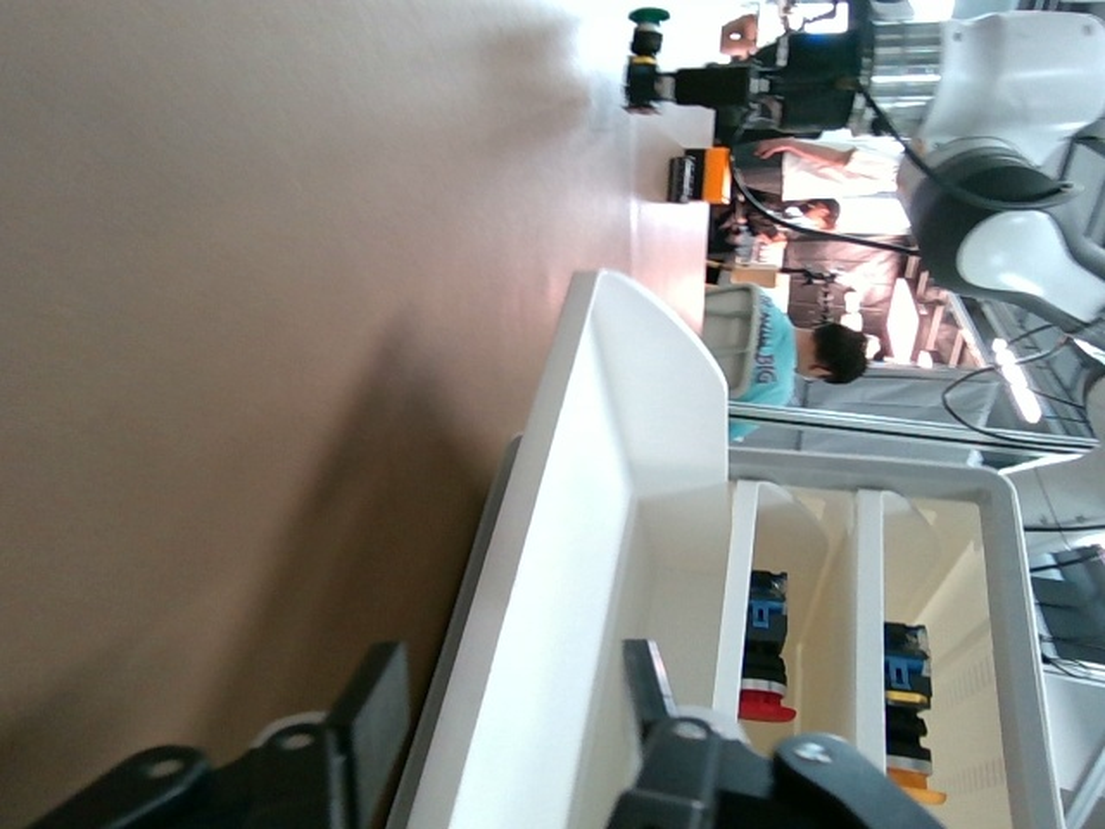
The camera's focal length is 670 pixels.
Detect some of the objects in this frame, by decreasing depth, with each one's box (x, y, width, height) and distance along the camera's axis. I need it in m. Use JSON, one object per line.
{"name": "white plastic bin", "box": [388, 271, 341, 558], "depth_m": 0.360}
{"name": "white plastic bin", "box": [715, 449, 347, 380], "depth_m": 0.355}

